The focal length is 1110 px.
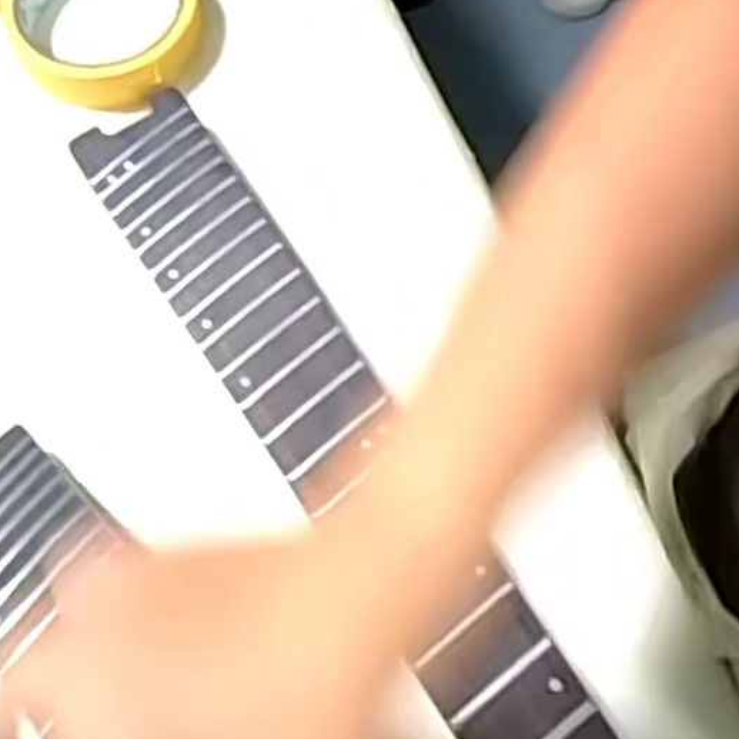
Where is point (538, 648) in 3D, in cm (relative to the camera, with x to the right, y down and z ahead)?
(6.0, 9.9, 40.5)

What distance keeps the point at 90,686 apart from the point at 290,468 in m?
0.174

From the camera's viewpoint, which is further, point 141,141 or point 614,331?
point 141,141

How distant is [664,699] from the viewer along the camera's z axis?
1.438 ft

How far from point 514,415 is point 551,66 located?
1.241 metres

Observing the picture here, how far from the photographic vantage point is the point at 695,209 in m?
0.295

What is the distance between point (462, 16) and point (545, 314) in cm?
125.5

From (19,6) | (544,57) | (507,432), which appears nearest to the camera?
(507,432)

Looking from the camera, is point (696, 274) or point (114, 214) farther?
point (114, 214)

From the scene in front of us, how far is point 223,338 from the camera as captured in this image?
1.473 ft

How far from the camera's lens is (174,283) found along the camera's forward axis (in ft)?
1.507

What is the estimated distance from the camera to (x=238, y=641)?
264 millimetres

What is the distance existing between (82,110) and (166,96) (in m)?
0.055

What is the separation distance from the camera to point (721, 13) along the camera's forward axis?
29.0 cm

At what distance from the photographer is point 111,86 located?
50.4 centimetres

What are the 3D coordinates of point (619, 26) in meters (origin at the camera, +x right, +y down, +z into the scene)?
(0.071, -0.097, 0.309)

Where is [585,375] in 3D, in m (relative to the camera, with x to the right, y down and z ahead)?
(0.058, 0.002, 0.302)

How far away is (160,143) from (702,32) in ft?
0.858

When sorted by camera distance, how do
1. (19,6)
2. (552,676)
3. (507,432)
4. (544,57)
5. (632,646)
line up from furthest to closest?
(544,57) → (19,6) → (632,646) → (552,676) → (507,432)

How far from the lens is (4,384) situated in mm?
559

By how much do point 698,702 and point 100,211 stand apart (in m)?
0.313

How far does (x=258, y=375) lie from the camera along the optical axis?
0.444 metres

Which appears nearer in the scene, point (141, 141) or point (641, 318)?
point (641, 318)
